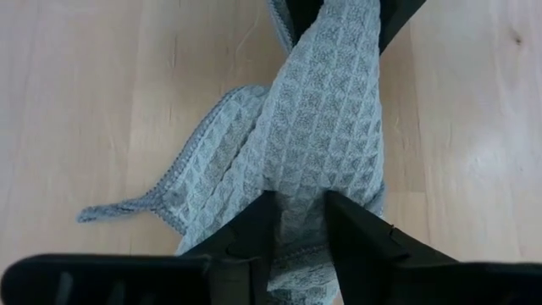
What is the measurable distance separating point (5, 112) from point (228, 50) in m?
0.107

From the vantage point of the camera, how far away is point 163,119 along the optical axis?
132 millimetres

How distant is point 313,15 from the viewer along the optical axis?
0.109m

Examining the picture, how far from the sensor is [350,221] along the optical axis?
76 millimetres

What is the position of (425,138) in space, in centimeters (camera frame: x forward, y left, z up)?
(14.3, -8.0, 0.9)

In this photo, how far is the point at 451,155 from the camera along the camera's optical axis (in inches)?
5.60

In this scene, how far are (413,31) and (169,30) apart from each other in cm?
13.3

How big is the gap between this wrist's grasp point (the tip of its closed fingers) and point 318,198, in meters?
0.011

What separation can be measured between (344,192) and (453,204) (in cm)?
7.5

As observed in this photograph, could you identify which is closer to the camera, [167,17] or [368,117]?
[368,117]

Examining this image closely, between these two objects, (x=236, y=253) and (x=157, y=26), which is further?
(x=157, y=26)

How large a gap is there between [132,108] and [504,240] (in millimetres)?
196

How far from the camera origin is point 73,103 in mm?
129

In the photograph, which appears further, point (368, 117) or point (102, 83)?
point (102, 83)

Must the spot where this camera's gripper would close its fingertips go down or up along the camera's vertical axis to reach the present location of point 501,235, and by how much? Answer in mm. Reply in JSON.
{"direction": "down", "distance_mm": 21}

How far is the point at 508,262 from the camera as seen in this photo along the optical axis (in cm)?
13.5

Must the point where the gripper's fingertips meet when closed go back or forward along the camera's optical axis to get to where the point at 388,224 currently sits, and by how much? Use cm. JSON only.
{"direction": "back", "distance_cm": 3.6}

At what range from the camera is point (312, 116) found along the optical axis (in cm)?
10.0

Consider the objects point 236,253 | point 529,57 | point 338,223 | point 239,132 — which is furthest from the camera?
point 529,57

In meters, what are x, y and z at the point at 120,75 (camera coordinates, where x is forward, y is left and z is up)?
(0.133, 0.075, 0.039)

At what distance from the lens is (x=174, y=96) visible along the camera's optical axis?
5.28 inches

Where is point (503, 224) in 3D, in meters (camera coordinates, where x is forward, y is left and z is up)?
(0.139, -0.118, -0.036)

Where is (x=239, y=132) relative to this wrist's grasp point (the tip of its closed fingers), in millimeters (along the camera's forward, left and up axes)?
(13, 25, 29)

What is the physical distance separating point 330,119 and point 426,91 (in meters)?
0.080

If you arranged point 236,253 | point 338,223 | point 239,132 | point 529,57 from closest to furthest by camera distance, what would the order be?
point 236,253, point 338,223, point 239,132, point 529,57

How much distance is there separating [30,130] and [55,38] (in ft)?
0.154

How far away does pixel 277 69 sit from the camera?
14.1 cm
